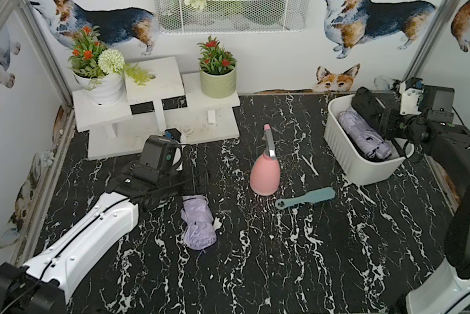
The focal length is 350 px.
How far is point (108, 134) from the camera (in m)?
1.11
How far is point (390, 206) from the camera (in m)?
0.97
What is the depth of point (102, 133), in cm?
111.5
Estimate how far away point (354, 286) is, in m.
0.84
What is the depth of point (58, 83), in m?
1.18
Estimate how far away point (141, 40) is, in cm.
110.4
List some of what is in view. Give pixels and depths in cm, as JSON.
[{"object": "green pot red flowers", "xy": [217, 67], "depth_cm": 92.7}, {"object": "white pot red flowers", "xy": [100, 69], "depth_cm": 89.7}]
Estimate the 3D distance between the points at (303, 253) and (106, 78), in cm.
66.7
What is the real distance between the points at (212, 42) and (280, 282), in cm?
62.1
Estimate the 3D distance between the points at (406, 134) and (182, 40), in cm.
59.5
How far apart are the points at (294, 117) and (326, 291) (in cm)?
54.3
